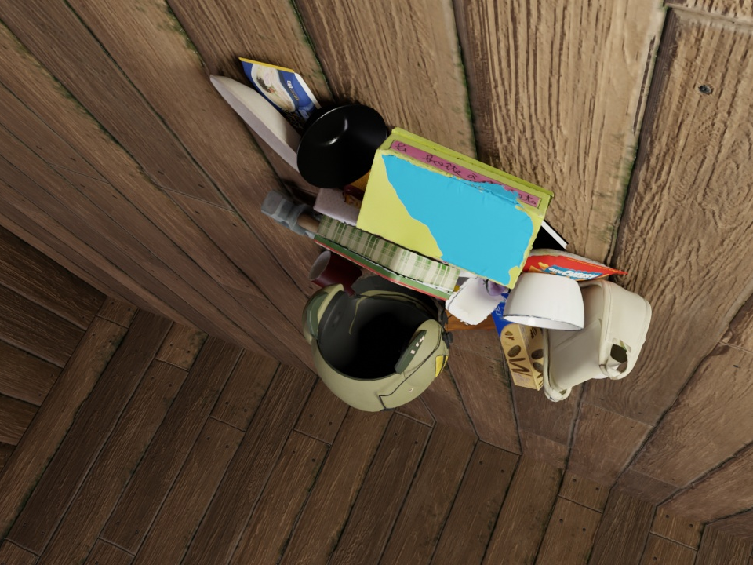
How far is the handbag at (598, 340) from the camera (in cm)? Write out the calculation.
Edges: (546, 397), (647, 301)
Actual size ≈ 20.7 cm
Size in the image = √((647 - 546)² + (397 - 301)²) = 139 px
Focal length ≈ 720 px
Distance = focal length · actual size / size in the image = 720 · 20.7 / 139 = 107.2 cm
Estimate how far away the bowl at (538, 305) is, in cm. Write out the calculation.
Edges: (502, 313), (584, 313)
Actual size ≈ 11.5 cm
Size in the image = 584 - 502 = 82 px
Distance = focal length · actual size / size in the image = 720 · 11.5 / 82 = 101.0 cm
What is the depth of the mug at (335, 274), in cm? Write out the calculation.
Edges: (311, 267), (353, 290)
Actual size ≈ 9.9 cm
Size in the image = √((353 - 311)² + (290 - 267)²) = 48 px
Distance = focal length · actual size / size in the image = 720 · 9.9 / 48 = 148.5 cm
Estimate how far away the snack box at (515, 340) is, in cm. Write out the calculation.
Edges: (504, 301), (532, 389)
Actual size ≈ 15.7 cm
Size in the image = √((532 - 504)² + (389 - 301)²) = 92 px
Distance = focal length · actual size / size in the image = 720 · 15.7 / 92 = 122.9 cm
